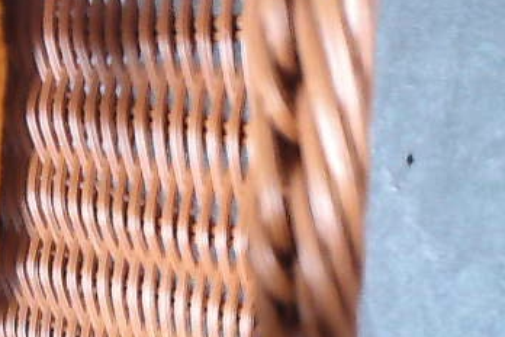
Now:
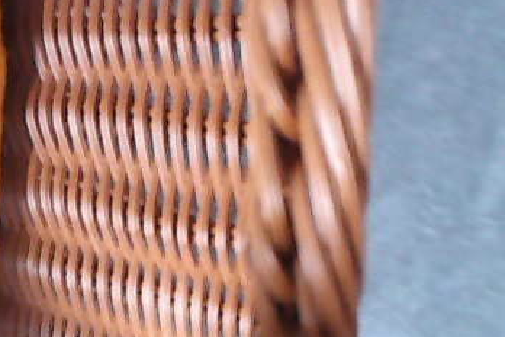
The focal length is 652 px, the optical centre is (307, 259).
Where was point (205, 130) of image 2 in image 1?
moved
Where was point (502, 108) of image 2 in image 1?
out of view
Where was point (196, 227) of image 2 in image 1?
moved
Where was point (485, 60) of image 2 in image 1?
out of view
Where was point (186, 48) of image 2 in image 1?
moved
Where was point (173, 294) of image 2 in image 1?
moved
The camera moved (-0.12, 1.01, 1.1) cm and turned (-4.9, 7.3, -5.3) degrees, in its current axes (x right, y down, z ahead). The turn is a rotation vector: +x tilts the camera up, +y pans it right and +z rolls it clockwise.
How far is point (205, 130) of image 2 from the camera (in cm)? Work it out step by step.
In image 1: it moved, so can't triangulate
Estimated depth ~ 16.4 cm
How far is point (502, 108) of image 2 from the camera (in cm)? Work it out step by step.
In image 1: out of view, so can't triangulate
Estimated depth ~ 21.9 cm
